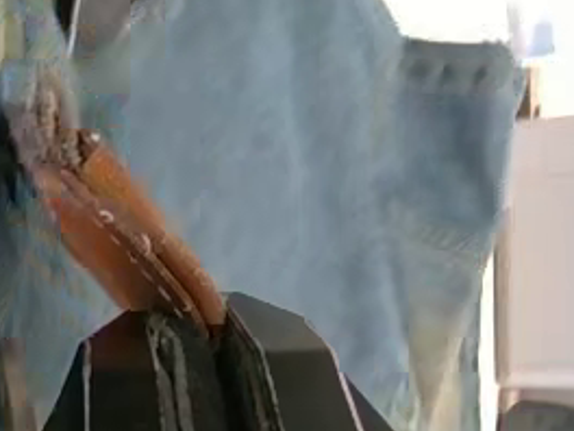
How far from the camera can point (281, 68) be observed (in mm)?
242

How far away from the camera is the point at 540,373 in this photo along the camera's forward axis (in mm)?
603

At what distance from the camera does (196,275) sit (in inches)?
3.32

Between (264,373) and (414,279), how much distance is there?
9.95 inches

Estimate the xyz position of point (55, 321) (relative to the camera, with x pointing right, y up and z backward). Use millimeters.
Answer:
(-33, -15, -119)

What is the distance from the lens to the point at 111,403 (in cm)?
6.6

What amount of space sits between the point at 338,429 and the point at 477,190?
0.277 metres

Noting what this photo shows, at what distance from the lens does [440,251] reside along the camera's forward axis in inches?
12.99

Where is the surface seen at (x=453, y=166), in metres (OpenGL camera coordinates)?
(0.059, 0.017, -0.333)

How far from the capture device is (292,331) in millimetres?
78

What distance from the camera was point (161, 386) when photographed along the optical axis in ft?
0.231

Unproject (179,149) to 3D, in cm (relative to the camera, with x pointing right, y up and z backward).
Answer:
(-2.3, 1.4, -18.8)

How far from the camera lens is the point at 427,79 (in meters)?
0.332

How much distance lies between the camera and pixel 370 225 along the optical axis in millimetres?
290

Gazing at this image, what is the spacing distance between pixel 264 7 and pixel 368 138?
0.232 ft
